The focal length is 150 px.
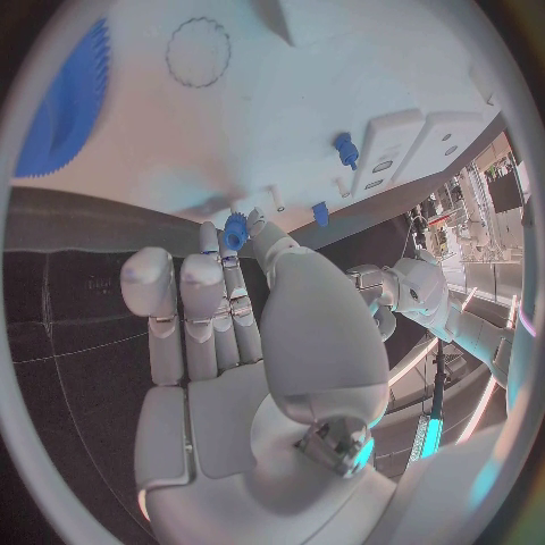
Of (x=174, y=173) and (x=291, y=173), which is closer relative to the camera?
(x=174, y=173)

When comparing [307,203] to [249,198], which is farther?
[307,203]

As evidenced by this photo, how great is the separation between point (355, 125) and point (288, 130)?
53mm

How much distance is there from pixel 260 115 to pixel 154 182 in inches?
2.92

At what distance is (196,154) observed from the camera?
76 millimetres

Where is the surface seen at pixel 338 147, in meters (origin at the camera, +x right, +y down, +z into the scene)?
(0.056, -0.077, 0.096)

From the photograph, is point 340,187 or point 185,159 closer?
point 185,159

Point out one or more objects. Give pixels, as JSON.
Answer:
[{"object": "small blue gear", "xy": [235, 231]}]

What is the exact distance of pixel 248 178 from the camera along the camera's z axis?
11.5cm

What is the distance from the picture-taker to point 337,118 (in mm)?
76

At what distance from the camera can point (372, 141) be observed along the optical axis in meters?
0.087

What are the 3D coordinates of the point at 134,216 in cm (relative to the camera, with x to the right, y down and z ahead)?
(-11.1, -3.7, 9.6)

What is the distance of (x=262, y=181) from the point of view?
12.4 centimetres

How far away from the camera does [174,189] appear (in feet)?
0.304

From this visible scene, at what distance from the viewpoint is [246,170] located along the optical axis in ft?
0.348

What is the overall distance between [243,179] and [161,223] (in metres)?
0.084

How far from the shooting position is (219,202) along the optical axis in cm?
13.1

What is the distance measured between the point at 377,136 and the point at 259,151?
91 mm
